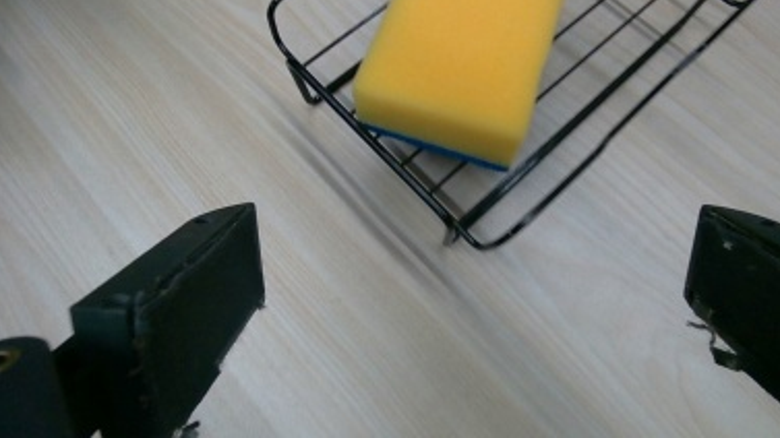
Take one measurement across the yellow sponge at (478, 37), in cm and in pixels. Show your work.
True span ≈ 6.8 cm
Edge pixels: (387, 10), (546, 57)
Span in the image = √((546 − 387)² + (57 − 10)²) = 166 px
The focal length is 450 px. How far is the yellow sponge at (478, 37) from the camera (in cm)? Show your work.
Distance = focal length × true span ÷ span in the image = 450 × 6.8 ÷ 166 = 18.4 cm
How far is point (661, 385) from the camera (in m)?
0.20
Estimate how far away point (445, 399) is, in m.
0.20
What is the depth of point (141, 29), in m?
0.26
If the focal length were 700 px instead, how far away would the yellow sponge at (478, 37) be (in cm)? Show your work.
Distance = focal length × true span ÷ span in the image = 700 × 6.8 ÷ 166 = 28.7 cm
